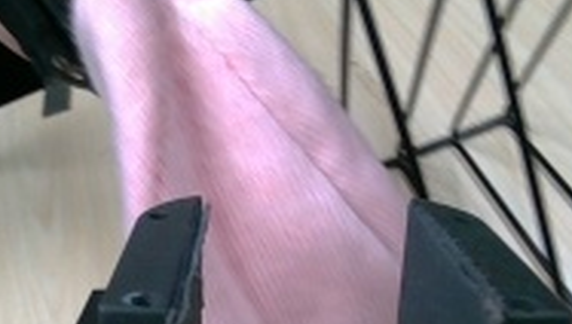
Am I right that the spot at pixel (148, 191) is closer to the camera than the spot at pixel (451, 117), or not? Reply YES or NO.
YES.
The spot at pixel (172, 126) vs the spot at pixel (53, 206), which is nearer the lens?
spot at pixel (172, 126)
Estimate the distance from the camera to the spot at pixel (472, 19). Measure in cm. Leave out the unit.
43.7
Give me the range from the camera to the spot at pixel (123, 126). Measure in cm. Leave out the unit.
14.2
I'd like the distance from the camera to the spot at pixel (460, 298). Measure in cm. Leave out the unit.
8.3
